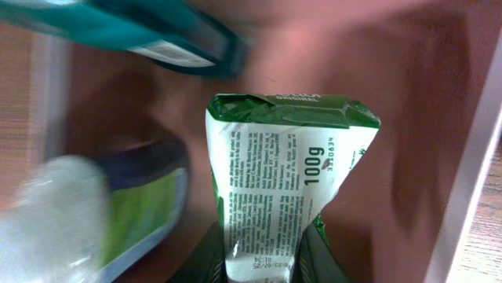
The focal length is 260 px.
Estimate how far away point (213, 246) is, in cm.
7.3
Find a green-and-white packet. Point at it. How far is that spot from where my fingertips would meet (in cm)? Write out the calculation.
Where the fingertips would meet: pixel (248, 234), depth ≈ 9.5 cm
Green-and-white packet: pixel (290, 140), depth ≈ 6.6 cm
Forward = object depth - fingertip depth = 6.6 - 9.5 = -2.9 cm
Right of the fingertips ≈ 1.1 cm
Down from the fingertips ≈ -3.5 cm
Distance = √(forward² + right² + down²) = √((-2.9)² + 1.1² + (-3.5)²) = 4.7 cm
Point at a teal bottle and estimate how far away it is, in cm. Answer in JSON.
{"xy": [158, 28], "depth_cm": 9.7}
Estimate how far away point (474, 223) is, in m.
0.166
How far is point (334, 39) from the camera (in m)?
0.175
